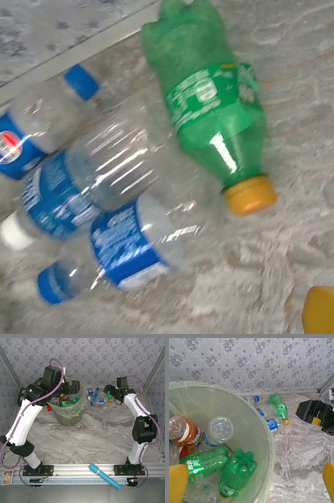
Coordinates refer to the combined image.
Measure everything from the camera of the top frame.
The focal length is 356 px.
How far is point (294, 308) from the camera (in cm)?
23.0
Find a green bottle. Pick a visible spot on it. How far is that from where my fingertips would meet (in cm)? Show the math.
Where the fingertips would meet: at (129, 307), depth ≈ 9.3 cm
Green bottle: at (208, 106), depth ≈ 22.0 cm
Forward = object depth - fingertip depth = 22.0 - 9.3 = 12.7 cm
Right of the fingertips ≈ 5.0 cm
Down from the fingertips ≈ -7.6 cm
Total distance = sqrt(forward^2 + right^2 + down^2) = sqrt(12.7^2 + 5.0^2 + (-7.6)^2) = 15.6 cm
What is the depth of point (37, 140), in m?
0.300
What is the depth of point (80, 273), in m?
0.253
